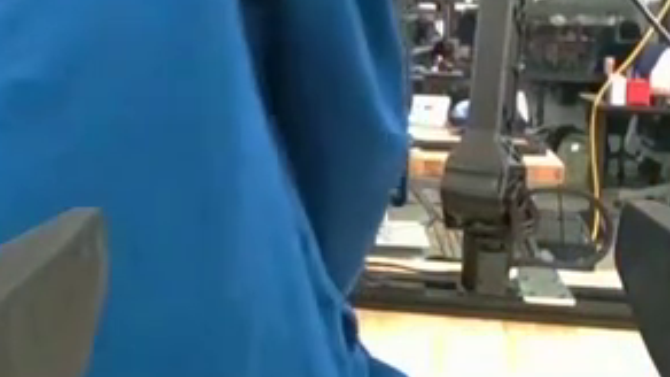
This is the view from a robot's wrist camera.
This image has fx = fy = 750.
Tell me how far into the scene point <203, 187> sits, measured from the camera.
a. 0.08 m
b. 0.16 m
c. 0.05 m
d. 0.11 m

b

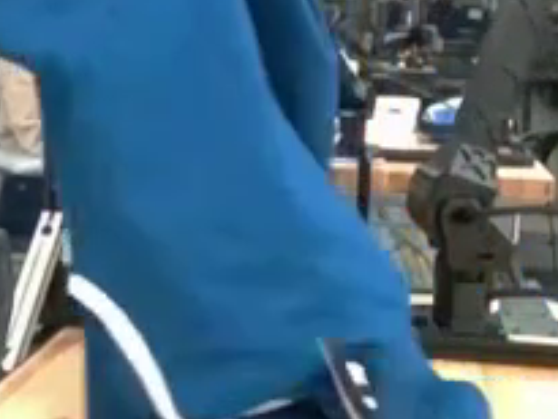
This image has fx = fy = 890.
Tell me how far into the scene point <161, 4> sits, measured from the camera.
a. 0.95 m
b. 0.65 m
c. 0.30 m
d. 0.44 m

d

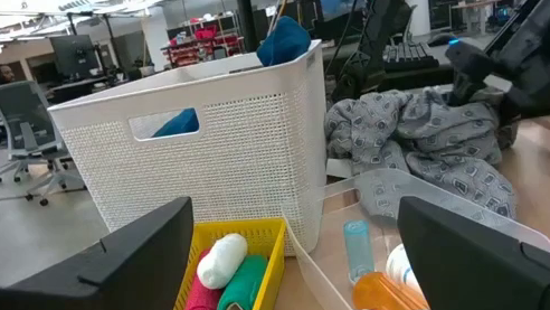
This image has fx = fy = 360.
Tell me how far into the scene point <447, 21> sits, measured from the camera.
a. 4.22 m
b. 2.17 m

a

